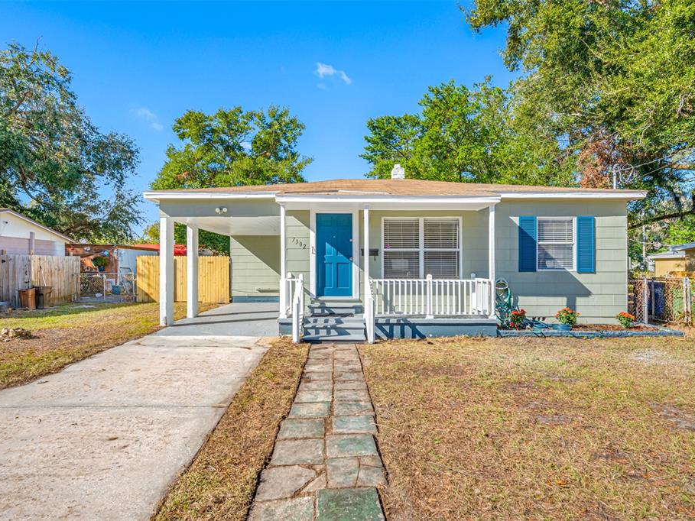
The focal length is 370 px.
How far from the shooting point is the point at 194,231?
9.39 meters

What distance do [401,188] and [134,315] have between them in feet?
24.9

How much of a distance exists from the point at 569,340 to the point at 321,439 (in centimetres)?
561

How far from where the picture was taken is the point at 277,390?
402cm

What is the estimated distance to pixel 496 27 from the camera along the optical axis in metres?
16.5

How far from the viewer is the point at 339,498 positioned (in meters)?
2.16

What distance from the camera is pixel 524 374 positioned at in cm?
464

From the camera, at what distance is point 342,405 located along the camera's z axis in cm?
364

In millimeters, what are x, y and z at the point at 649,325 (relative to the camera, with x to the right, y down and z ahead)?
(5959, 1295, 7438)

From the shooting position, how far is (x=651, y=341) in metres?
6.54

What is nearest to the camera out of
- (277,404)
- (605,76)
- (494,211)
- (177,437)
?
(177,437)

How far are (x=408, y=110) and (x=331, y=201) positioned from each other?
18.8 m

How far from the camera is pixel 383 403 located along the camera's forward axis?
3.67 metres

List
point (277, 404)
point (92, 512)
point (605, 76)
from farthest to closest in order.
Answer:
point (605, 76) → point (277, 404) → point (92, 512)

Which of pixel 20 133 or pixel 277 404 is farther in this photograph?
pixel 20 133

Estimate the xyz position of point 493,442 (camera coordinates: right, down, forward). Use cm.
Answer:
(113, 142, 290)

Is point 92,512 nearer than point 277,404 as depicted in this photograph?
Yes

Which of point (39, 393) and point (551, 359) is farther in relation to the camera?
point (551, 359)

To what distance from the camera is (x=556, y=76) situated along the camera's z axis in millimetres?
14085

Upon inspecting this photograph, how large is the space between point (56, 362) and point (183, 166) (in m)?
20.8

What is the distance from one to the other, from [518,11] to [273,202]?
14.9 metres

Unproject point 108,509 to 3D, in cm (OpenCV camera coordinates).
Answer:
(-136, 142, 204)

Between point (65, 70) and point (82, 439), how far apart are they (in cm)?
2032
